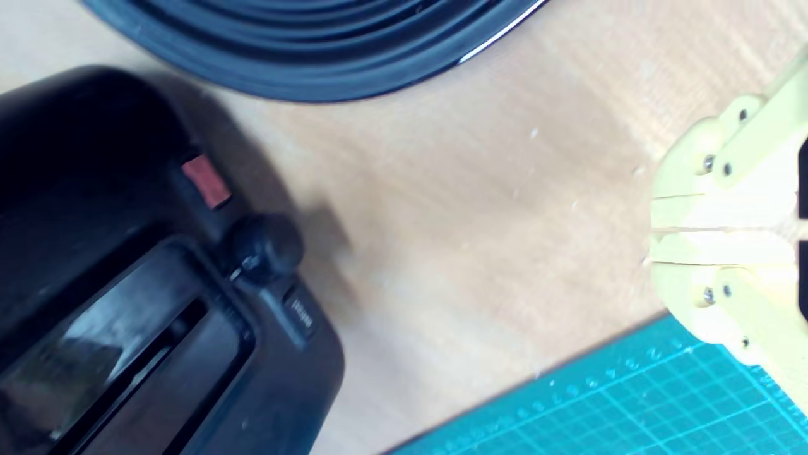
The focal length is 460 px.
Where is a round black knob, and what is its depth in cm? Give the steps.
Position in the image: (263, 248)
Endpoints: (232, 257), (301, 236)
Size in the image = sqrt((301 - 232)**2 + (257 - 236)**2) = 72 px
True size ~ 3.8 cm
Distance from the camera = focal length * true size / size in the image = 460 * 3.8 / 72 = 24.3 cm
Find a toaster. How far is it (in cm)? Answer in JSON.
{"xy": [95, 189], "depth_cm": 20.1}
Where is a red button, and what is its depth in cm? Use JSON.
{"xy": [205, 183], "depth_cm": 24.3}
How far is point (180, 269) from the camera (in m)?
0.222
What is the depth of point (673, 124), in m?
0.218
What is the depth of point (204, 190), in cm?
24.2
